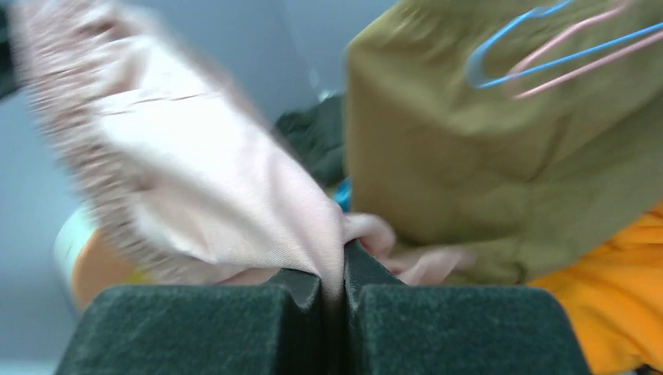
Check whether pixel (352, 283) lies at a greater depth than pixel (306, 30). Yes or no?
No
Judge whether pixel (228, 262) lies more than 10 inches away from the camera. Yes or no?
No
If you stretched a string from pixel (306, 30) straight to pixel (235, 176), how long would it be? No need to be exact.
35 inches
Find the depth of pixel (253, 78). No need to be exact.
32 inches
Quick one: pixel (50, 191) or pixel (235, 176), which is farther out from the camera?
Pixel (50, 191)
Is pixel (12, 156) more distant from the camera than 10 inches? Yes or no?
Yes
